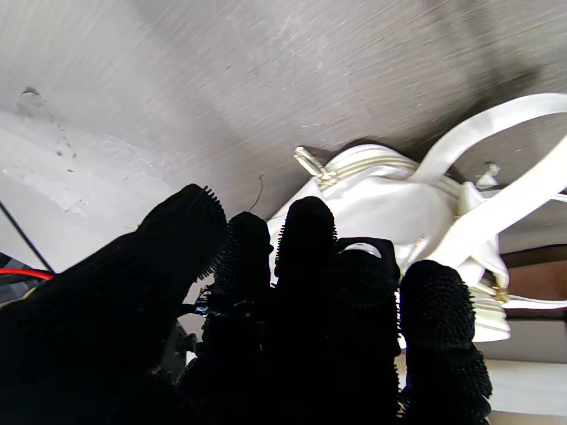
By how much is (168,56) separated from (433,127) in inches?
7.25

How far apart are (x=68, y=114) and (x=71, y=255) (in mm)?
485

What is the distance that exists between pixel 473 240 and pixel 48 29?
315mm

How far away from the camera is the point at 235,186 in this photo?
12.66 inches

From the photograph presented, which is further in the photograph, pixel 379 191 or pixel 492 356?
pixel 492 356

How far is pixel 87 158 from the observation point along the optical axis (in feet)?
1.164

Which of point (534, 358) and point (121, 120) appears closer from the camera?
point (121, 120)

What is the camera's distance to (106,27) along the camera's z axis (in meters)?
0.219

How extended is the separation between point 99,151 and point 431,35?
0.319 m

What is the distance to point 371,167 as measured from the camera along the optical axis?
0.238 metres

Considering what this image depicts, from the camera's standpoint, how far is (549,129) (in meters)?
0.194

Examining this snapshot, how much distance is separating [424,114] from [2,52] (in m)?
0.331

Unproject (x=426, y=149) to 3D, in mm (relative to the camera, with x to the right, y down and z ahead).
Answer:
(99, -43, 228)

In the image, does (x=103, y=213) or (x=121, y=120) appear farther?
(x=103, y=213)

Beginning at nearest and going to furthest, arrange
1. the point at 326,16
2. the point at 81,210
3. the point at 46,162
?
the point at 326,16 → the point at 46,162 → the point at 81,210

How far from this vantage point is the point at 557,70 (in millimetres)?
169

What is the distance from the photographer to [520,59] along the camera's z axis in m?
0.170

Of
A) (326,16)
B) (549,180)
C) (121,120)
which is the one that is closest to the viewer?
(549,180)

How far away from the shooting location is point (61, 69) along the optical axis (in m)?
0.260

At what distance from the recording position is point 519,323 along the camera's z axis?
38.6cm

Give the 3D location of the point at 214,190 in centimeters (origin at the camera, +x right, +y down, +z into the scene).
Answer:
(-7.2, -2.3, 33.7)

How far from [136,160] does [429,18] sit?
0.283 meters

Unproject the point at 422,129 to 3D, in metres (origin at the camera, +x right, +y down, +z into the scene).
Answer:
(0.092, -0.054, 0.217)
